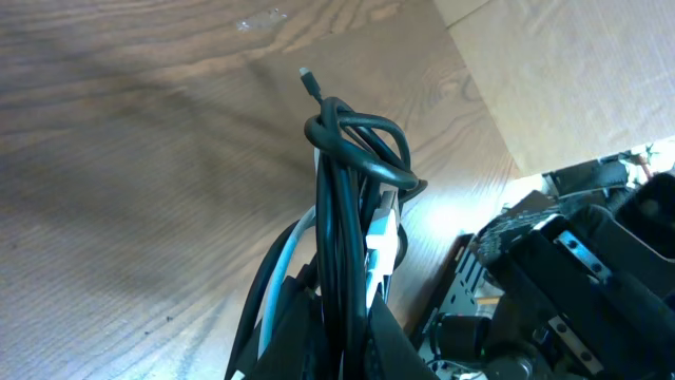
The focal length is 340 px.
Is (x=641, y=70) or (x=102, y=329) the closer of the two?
(x=102, y=329)

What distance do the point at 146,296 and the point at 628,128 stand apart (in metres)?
0.874

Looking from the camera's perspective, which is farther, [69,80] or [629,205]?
[69,80]

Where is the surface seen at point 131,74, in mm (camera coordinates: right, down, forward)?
(-182, -101, 295)

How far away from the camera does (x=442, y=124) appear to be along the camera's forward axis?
649 mm

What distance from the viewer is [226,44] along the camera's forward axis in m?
0.368

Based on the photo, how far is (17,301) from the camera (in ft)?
0.708

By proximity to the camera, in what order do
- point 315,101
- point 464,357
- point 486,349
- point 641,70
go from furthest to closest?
1. point 641,70
2. point 315,101
3. point 464,357
4. point 486,349

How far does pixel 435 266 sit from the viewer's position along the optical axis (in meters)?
0.523

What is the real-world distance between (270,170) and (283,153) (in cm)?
2.8

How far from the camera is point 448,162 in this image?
24.80 inches

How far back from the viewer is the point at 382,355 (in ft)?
0.198

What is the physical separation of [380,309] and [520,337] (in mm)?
313

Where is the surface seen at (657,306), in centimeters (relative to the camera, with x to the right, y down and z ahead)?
(17.8, 6.5, 19.0)

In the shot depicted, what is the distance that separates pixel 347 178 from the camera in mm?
87

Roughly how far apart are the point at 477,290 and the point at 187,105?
48.6cm

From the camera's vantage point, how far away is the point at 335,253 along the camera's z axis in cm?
8.3

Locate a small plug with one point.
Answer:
[306, 73]
